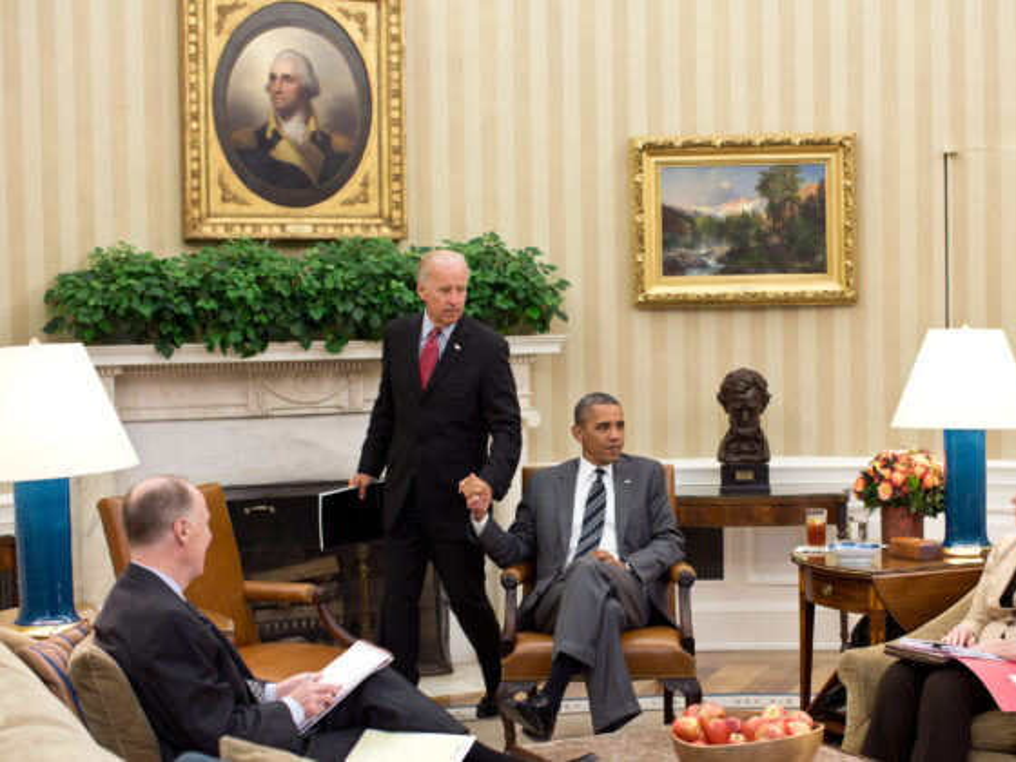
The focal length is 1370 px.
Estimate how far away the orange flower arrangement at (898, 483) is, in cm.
502.0
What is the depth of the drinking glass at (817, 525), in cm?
514.8
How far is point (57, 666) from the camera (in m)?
2.95
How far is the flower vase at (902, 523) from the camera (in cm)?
509.4
